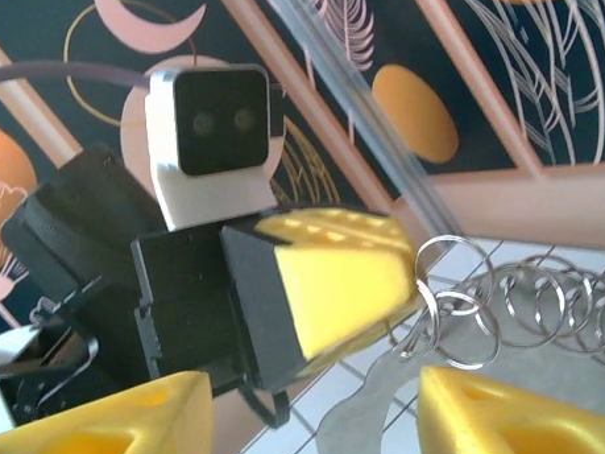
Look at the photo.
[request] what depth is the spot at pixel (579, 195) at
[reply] 0.646 meters
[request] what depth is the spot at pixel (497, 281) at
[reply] 0.138 meters
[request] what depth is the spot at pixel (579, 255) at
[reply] 0.662 meters
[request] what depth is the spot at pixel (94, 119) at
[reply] 0.744 meters
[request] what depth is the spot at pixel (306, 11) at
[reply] 0.820 meters
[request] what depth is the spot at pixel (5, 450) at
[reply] 0.066 meters
